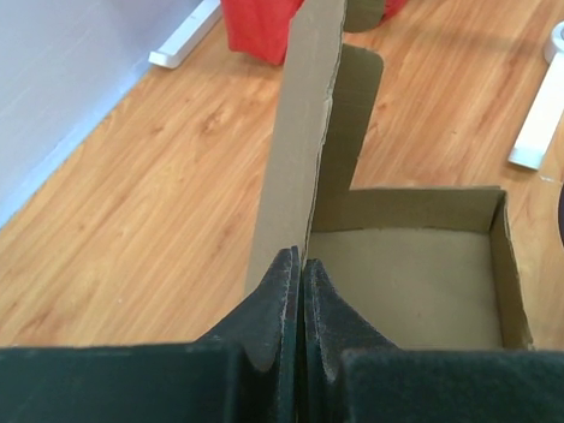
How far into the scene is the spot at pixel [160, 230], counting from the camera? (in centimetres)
approximately 51.5 centimetres

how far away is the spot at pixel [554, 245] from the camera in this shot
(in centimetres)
approximately 40.6 centimetres

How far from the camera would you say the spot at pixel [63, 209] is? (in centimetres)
approximately 56.2 centimetres

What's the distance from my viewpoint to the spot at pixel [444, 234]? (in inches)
approximately 16.8 inches

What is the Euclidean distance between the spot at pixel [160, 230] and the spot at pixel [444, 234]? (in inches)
approximately 11.6 inches

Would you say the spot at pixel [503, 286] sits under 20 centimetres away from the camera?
no

